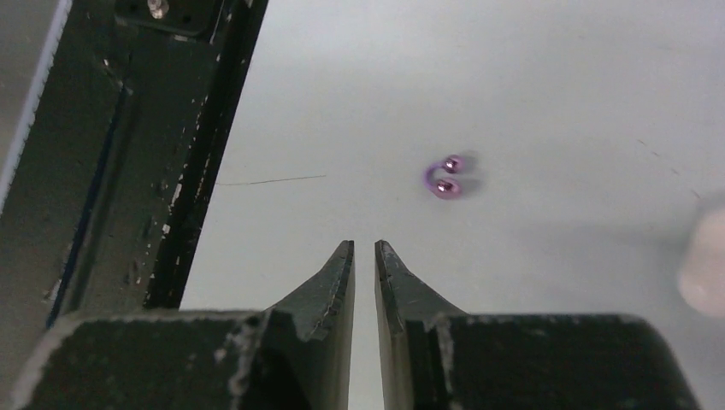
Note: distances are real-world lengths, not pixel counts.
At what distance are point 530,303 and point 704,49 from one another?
203 millimetres

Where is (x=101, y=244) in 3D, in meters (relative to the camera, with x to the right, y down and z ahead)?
(-0.181, 0.026, 0.249)

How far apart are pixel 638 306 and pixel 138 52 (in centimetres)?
37.5

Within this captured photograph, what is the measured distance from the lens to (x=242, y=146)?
9.97 inches

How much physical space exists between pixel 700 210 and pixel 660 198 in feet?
0.082

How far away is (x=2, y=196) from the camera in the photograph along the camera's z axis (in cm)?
25.5

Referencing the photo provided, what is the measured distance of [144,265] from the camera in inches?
9.73

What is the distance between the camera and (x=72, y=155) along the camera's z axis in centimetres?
25.4

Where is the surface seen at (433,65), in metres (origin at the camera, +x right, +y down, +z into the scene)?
(0.046, -0.096, 0.250)

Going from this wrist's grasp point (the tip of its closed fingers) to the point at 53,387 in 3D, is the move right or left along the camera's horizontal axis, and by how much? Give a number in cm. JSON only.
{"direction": "left", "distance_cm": 2.6}

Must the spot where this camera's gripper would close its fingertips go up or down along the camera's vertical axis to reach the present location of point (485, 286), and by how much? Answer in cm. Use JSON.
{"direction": "down", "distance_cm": 3.4}

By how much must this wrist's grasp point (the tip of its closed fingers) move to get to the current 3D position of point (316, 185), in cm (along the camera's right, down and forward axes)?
(-3.2, -3.1, 9.8)

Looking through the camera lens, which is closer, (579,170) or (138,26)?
(579,170)

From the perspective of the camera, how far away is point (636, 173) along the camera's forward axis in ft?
0.772

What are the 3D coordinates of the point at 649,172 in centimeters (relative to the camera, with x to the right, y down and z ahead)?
(18.3, -2.2, 23.5)

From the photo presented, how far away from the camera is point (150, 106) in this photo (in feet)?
0.838

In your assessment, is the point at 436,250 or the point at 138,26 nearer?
the point at 436,250

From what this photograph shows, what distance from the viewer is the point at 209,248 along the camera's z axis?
0.248 meters

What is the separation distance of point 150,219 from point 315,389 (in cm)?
23.7

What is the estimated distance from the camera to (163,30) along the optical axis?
255mm

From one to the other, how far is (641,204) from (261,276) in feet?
0.824

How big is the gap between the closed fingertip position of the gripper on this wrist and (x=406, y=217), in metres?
0.097

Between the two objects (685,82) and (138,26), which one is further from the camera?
(138,26)

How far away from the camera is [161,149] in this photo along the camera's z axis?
0.829 ft

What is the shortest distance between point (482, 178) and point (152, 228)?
0.737ft
